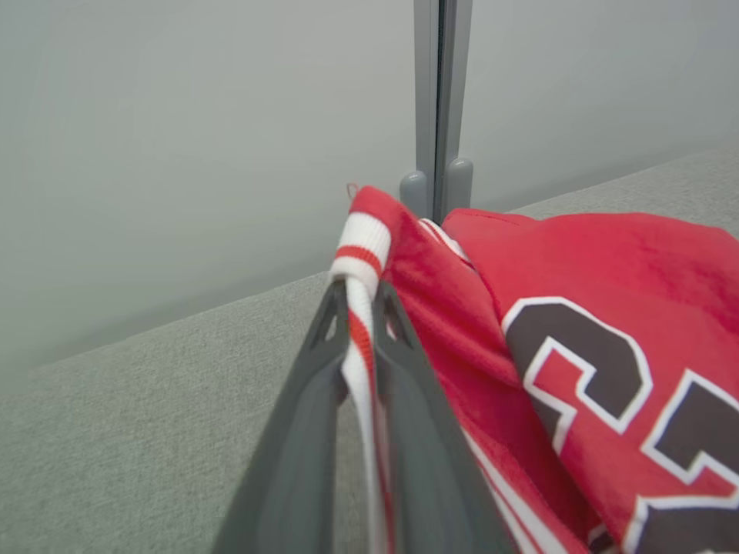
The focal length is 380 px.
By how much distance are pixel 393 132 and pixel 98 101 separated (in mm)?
305

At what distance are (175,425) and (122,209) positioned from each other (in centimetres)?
34.9

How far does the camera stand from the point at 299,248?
21.08 inches

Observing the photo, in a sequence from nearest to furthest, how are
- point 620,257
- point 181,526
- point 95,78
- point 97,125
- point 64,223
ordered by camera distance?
point 181,526
point 620,257
point 95,78
point 97,125
point 64,223

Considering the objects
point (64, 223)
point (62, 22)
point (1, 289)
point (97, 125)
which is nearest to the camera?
point (62, 22)

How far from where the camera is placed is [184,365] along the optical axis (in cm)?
20.5

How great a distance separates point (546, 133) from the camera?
0.512 meters

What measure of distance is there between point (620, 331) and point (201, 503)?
0.175 metres

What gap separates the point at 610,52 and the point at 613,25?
0.034 m

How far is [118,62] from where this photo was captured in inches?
12.99

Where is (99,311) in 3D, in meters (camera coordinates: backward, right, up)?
(-0.523, -0.378, -0.048)

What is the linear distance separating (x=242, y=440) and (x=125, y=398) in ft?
0.245

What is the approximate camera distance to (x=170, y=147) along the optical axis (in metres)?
0.395

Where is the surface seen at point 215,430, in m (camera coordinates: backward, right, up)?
(-0.174, -0.071, -0.071)

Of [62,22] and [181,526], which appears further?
[62,22]

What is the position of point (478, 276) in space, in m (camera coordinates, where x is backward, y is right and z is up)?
(-0.160, 0.046, 0.000)

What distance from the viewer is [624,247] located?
17.4 cm

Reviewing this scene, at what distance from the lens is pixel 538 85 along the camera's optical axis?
0.458 metres

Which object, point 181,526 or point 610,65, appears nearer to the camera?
point 181,526

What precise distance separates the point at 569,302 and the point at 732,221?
190 millimetres

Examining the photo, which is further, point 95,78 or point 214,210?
point 214,210

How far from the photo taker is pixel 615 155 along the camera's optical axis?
22.52 inches

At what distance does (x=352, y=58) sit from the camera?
38.0 centimetres
